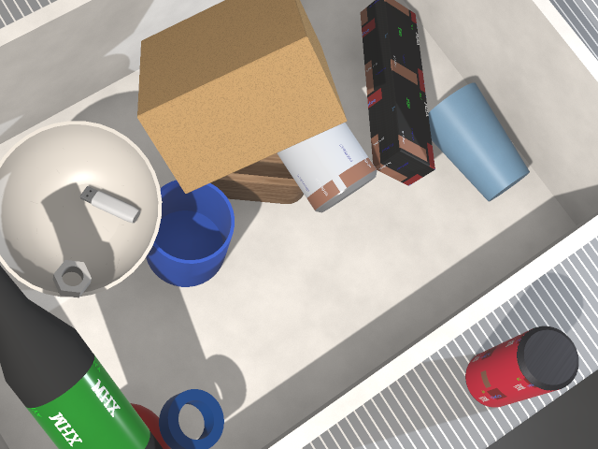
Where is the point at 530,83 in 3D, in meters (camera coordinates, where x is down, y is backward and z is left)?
(-0.134, -0.872, -0.220)

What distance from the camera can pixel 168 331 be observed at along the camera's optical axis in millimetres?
834

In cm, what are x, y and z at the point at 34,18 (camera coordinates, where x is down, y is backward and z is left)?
(-16.5, -72.4, 21.2)

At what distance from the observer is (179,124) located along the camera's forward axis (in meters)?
0.667

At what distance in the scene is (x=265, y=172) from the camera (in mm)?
893

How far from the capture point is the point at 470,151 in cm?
87.8

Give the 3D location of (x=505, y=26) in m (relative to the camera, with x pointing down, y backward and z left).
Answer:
(-0.185, -0.857, -0.193)

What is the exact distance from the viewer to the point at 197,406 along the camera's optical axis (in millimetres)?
766

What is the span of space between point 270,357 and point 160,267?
0.132m

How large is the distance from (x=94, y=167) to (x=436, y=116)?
1.082ft

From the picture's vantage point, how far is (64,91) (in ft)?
2.779

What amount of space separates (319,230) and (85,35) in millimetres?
285

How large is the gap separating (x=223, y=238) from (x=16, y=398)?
0.765ft

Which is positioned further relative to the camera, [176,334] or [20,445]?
[176,334]

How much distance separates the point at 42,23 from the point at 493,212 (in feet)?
1.549

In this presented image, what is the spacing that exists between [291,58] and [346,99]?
0.291 metres

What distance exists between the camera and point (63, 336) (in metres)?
0.635

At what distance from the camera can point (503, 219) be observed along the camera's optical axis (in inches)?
36.33

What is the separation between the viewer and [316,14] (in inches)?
37.74
